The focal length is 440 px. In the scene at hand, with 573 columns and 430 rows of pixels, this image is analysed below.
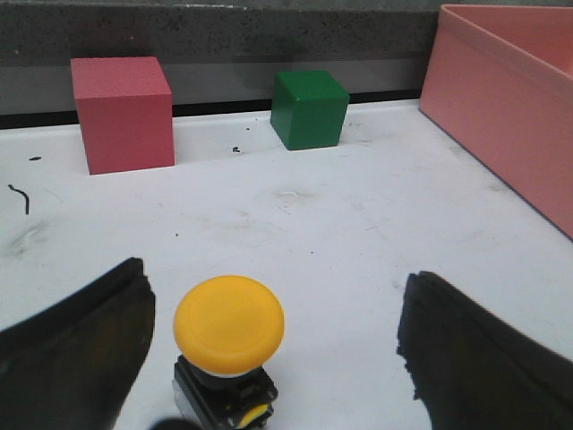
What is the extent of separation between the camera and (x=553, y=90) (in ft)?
1.03

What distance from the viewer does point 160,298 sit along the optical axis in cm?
24.2

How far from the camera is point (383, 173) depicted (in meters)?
0.37

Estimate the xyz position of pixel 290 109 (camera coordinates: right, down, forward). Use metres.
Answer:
(0.003, -0.069, 0.353)

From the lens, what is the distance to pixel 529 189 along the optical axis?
13.89 inches

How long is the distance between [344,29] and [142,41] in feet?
0.56

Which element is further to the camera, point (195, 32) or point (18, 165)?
point (195, 32)

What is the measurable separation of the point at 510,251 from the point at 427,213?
0.201 ft

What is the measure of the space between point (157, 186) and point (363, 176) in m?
0.16

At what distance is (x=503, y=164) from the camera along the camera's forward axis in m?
0.37

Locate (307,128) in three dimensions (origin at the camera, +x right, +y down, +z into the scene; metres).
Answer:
(0.017, -0.055, 0.363)

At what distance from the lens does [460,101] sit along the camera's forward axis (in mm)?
403

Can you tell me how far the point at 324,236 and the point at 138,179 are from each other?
0.14 metres

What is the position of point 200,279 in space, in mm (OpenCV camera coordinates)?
(-50, 49, 255)

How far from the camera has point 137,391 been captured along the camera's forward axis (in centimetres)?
20.2

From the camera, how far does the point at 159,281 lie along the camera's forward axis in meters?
0.25

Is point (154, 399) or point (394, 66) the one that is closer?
point (154, 399)

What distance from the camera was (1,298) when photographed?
228mm

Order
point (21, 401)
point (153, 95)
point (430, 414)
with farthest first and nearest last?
1. point (153, 95)
2. point (430, 414)
3. point (21, 401)

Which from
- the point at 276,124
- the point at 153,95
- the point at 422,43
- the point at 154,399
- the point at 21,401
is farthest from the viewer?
the point at 422,43

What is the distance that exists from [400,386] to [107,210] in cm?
20.5

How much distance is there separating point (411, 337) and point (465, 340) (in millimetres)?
22
